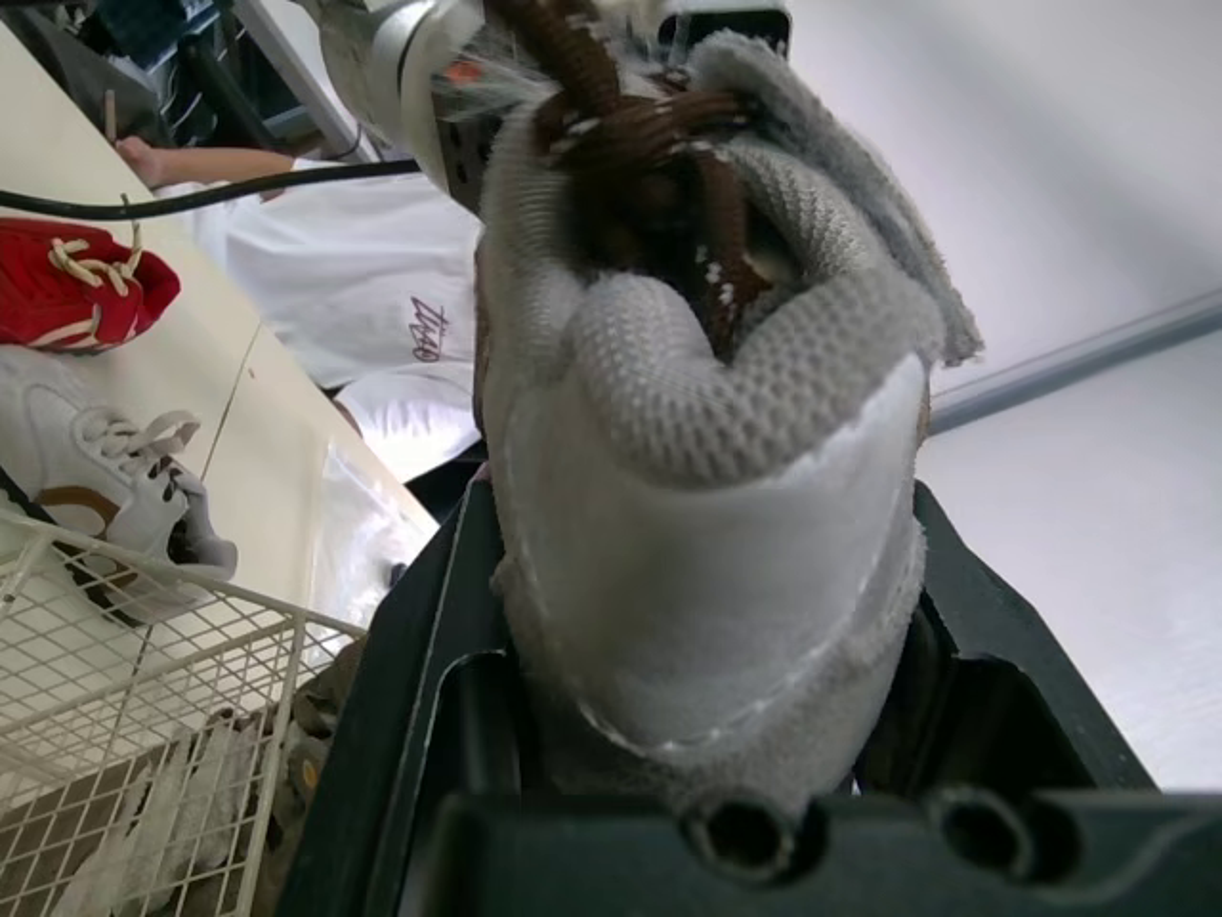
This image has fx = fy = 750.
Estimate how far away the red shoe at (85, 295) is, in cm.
41.1
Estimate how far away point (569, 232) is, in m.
0.069
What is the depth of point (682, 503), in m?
0.062
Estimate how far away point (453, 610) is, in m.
0.066
